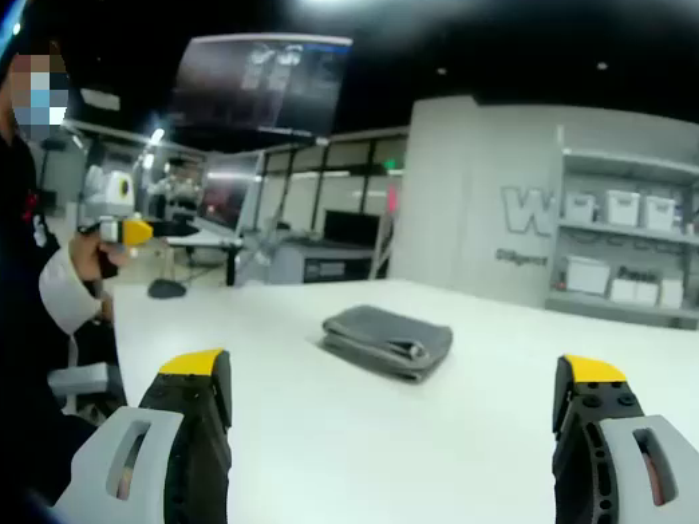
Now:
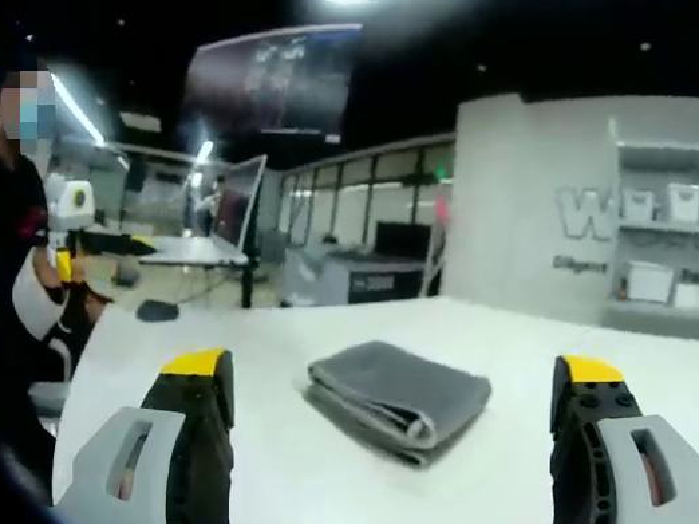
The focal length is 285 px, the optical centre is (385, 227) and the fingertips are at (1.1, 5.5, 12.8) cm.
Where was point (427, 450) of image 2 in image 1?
[420, 369]
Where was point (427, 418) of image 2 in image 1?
[421, 345]
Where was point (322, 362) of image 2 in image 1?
[332, 319]
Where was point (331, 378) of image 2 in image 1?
[344, 328]
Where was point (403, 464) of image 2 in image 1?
[401, 382]
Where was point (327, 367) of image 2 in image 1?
[338, 322]
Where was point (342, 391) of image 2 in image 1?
[354, 336]
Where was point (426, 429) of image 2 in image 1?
[421, 350]
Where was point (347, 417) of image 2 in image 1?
[360, 354]
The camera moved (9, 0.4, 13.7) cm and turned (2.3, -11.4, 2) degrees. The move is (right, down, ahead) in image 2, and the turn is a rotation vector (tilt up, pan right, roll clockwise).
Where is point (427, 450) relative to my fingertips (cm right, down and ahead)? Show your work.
In image 1: (420, 369)
Lens distortion: too large to triangulate
Depth by eye: about 23.1 cm
Right of the camera: about 4.4 cm
Down from the camera: about 23.5 cm
From the fingertips = (right, down, depth) - fingertips = (4.4, 23.5, 23.1) - (1.1, 5.5, 12.8) = (3.3, 18.0, 10.3) cm
If I closed now, would that point be between the fingertips? no
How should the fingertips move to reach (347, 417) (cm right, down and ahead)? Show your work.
In image 1: (360, 354)
Lens distortion: significant, but it mostly cancels in the depth
Corrected for the turn = (360, 354) rotated by (-2.3, 11.4, -2) degrees = (422, 368)
Shift in x = 422 - 347 = 75 px
Pixels from centre = 422 - 385 = 37 px
Depth = (focal length * move right - pixels from centre * move ahead) / shift = (285 * 9 - 37 * 13.7) / 75 = (2565 - 506.9) / 75 = 2058.1 / 75 = 27.4 cm
Right of the camera: about -4.4 cm
Down from the camera: about 22.0 cm
From the fingertips = (right, down, depth) - fingertips = (-4.4, 22.0, 27.4) - (1.1, 5.5, 12.8) = (-5.5, 16.5, 14.6) cm
If I closed now, would that point be between the fingertips? no
